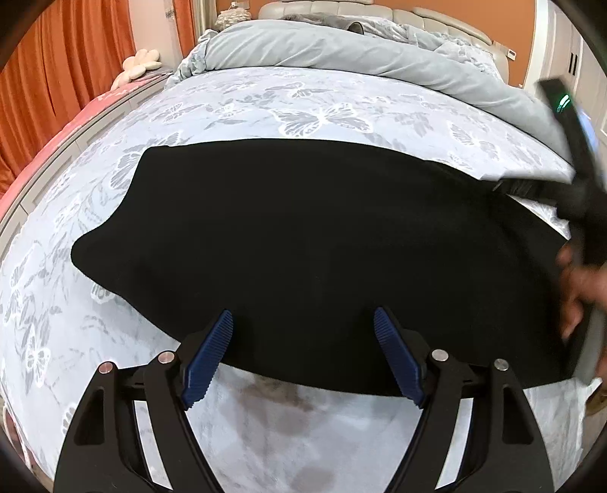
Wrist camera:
In camera coordinates, the spot at (379, 198) has a depth of 0.167m.
Looking through the camera, the spot at (120, 255) is about 0.144m away.
The camera sees the spot at (315, 316) at a depth of 0.126m.
The camera sees the spot at (434, 156) at a depth of 0.263m.
The camera is separated from the spot at (404, 302) by 0.128m.
